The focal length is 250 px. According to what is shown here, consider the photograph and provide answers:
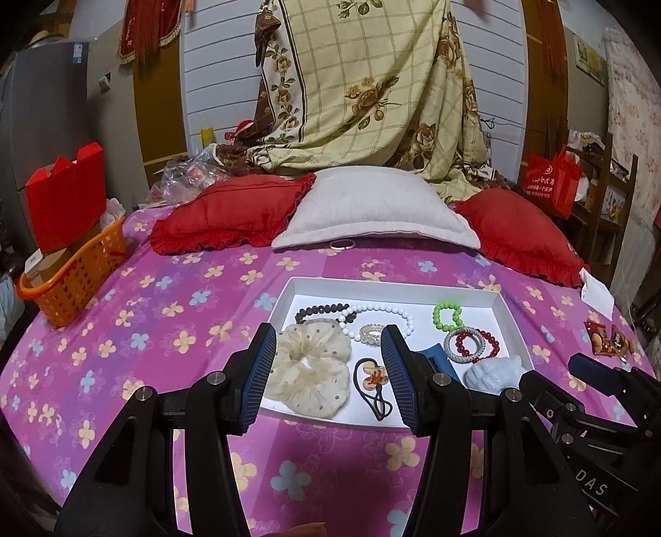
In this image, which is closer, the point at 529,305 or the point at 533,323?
the point at 533,323

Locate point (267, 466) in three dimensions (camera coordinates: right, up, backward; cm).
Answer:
(-5.7, -19.0, -18.9)

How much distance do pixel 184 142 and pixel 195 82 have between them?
32.6 cm

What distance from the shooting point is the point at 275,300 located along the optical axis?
38.5 centimetres

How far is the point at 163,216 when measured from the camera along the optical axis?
2.153 ft

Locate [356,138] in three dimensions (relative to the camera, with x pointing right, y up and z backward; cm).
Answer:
(11.2, 49.8, -86.5)

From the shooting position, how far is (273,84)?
78.9 centimetres

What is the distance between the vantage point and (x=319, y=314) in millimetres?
361

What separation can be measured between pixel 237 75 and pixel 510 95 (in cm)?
134.0

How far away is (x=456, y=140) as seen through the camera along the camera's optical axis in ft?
2.777

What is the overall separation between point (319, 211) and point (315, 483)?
447mm

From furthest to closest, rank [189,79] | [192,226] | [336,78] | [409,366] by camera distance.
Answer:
[189,79], [336,78], [192,226], [409,366]

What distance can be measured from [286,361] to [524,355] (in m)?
0.301

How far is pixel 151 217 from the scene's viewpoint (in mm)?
650

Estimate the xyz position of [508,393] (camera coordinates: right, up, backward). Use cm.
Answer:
(6.2, -4.2, -6.3)

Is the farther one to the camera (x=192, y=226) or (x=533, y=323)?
(x=192, y=226)

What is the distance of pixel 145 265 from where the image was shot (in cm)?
47.4

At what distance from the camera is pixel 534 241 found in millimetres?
426

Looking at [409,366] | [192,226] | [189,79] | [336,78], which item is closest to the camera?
[409,366]

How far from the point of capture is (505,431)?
49mm

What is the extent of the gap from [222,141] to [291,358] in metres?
1.169

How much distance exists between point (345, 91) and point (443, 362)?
3.192 feet

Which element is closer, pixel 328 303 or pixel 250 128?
pixel 328 303
